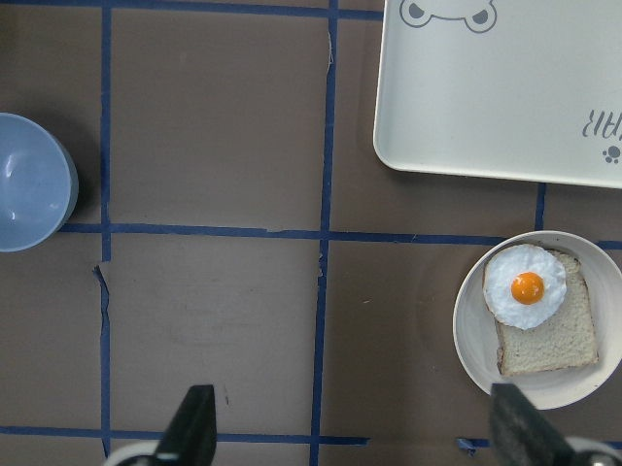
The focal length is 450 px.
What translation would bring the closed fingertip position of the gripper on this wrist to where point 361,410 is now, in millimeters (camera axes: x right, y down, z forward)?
(41, 147, 358)

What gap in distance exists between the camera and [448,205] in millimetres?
500

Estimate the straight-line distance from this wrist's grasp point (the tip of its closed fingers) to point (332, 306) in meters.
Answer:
0.348

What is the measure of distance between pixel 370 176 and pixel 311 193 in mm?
68

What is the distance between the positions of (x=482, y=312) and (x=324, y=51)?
0.334 metres

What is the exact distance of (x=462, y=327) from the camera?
49.5 centimetres

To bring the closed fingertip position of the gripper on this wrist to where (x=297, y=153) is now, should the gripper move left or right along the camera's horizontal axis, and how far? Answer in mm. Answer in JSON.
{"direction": "left", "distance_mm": 31}

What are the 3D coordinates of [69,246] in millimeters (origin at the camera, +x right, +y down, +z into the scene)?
(-271, 15, 495)

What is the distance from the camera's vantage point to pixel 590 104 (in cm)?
49.3

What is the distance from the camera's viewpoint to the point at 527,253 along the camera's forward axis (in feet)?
1.581

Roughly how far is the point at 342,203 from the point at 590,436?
1.327 feet

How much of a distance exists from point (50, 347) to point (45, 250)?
10.9 cm

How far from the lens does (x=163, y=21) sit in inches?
18.76

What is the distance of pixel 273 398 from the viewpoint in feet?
1.690

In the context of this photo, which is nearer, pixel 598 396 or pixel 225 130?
pixel 225 130

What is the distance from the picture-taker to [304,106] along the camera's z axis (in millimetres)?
487

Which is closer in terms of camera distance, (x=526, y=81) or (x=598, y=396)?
(x=526, y=81)

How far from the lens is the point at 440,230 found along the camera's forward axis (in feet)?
1.648

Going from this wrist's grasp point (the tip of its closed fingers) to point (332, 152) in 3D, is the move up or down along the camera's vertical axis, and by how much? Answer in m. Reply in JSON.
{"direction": "up", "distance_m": 0.145}

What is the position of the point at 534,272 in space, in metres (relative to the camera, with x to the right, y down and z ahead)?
(0.234, 0.043, 0.481)

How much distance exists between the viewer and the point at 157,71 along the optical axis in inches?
18.93

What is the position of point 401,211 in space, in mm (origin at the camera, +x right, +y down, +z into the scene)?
(96, -23, 500)

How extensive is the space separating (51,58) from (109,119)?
0.087m

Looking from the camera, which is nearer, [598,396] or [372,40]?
[372,40]

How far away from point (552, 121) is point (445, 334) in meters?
0.264
